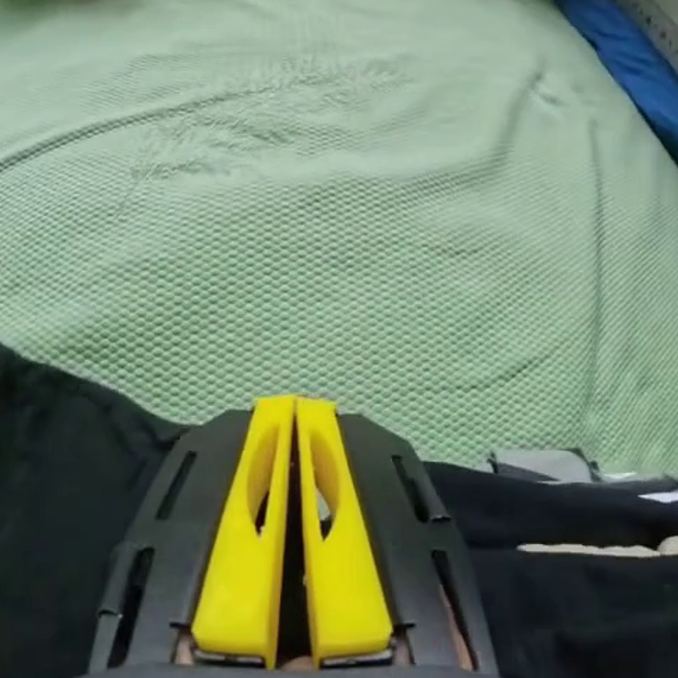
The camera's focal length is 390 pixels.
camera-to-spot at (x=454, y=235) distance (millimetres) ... 396
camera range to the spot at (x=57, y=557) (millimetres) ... 224
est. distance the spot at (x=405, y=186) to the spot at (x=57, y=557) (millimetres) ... 476
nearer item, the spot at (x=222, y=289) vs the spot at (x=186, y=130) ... spot at (x=222, y=289)
